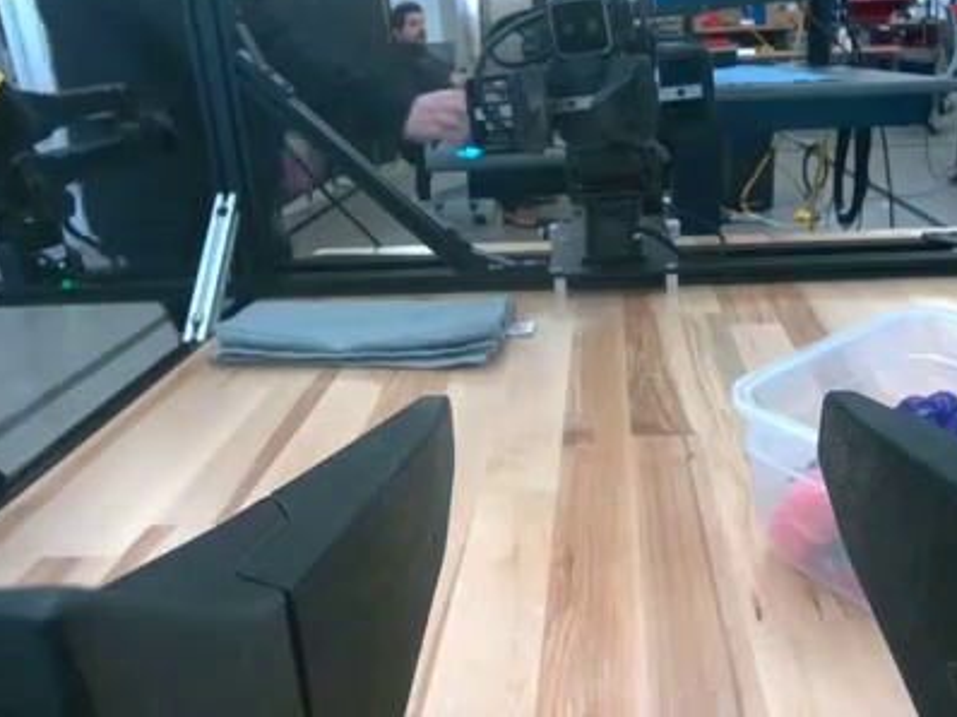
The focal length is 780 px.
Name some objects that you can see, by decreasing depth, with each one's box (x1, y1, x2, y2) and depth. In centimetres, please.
- folded gray cloth: [216, 296, 512, 368]; 62.3 cm
- pink ball: [772, 469, 839, 565]; 35.2 cm

